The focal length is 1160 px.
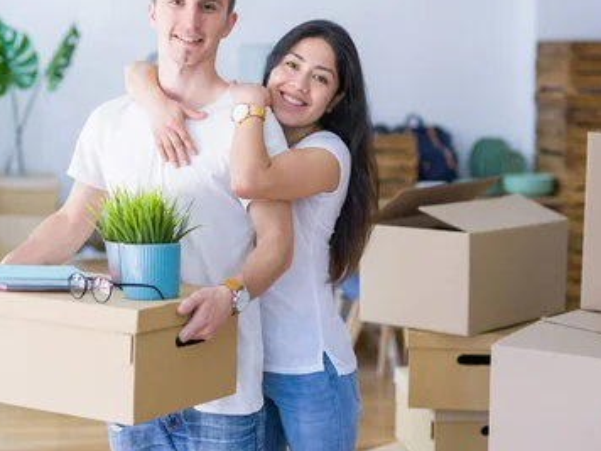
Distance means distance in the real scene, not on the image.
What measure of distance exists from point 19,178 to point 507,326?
3.33m

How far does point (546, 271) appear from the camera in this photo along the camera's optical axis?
9.24 feet

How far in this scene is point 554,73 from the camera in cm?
603

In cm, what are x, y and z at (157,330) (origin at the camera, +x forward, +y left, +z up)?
(157, 19, -14)

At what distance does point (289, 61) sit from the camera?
209 cm

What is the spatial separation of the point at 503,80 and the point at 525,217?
3726mm

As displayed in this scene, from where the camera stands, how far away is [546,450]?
5.18 ft

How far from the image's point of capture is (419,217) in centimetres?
285

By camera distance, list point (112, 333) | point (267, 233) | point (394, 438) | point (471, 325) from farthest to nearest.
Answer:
point (394, 438), point (471, 325), point (267, 233), point (112, 333)

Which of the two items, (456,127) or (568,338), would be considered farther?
(456,127)

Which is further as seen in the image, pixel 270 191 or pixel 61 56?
pixel 61 56

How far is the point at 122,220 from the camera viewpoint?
1639 millimetres

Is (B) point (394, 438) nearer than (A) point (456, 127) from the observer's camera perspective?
Yes

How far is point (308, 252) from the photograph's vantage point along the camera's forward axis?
2031 millimetres

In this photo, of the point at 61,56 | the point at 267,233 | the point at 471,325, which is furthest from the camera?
the point at 61,56

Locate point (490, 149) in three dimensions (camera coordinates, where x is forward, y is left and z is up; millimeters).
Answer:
(6174, -1001, 402)

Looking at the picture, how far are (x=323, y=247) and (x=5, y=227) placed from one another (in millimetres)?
3418

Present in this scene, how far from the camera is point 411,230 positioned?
8.66 ft

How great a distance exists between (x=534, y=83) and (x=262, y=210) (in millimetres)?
4696

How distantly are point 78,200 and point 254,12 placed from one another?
4219 millimetres

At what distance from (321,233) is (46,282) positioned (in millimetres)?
597

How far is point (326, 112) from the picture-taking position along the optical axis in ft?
6.96

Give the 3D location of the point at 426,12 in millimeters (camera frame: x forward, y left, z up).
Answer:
(6270, -678, 1148)
